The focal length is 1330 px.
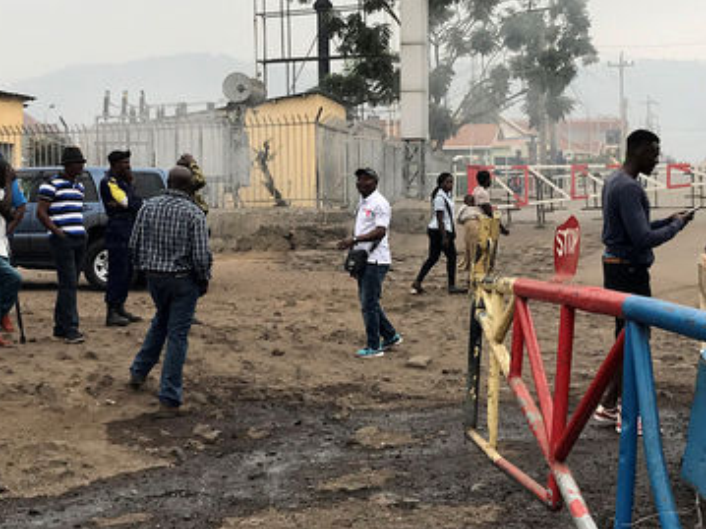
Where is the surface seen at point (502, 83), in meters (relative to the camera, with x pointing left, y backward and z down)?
(-5.62, -51.36, -6.84)

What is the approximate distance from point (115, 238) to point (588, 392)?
8186 mm

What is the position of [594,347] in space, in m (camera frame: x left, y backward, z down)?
(-1.96, -11.01, 0.68)

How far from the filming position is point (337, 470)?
22.6ft

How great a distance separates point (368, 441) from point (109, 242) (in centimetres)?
515

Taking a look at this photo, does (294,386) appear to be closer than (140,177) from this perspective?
Yes

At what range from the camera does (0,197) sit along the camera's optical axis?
10.6 m

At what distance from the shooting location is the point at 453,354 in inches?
435

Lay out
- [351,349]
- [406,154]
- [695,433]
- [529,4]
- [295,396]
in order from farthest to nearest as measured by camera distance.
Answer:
[529,4] > [406,154] > [351,349] > [295,396] > [695,433]

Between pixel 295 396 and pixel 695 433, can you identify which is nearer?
pixel 695 433

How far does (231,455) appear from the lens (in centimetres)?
743

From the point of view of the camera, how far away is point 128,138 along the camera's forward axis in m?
24.2

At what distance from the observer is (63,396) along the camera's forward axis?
8.73 meters

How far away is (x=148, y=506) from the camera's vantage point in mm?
6257

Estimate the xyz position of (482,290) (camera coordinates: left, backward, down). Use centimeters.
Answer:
(-62, -644, 12)

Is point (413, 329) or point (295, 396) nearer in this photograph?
point (295, 396)

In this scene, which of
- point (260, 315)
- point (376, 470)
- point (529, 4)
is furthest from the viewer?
point (529, 4)

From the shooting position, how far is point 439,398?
912cm

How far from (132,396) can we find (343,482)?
274 centimetres

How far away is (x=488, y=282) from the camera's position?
6.35 meters

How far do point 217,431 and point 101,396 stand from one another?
48.0 inches

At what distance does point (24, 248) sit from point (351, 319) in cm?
398

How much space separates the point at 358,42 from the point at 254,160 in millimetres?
14322
